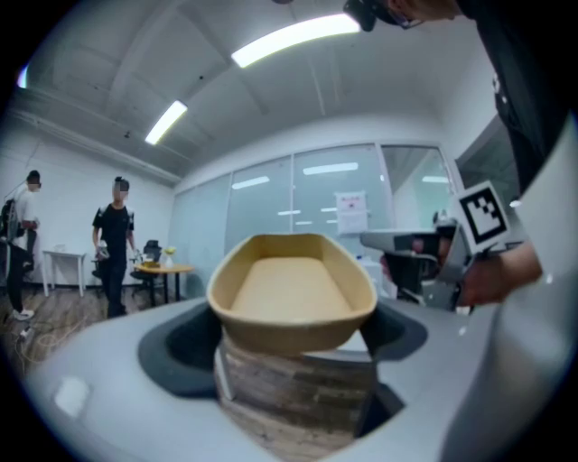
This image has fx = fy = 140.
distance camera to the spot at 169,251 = 1.47 meters.
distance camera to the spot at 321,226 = 1.44 meters.
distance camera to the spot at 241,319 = 0.06 meters.
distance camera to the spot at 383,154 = 1.32 meters.
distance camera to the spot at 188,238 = 2.26 meters.
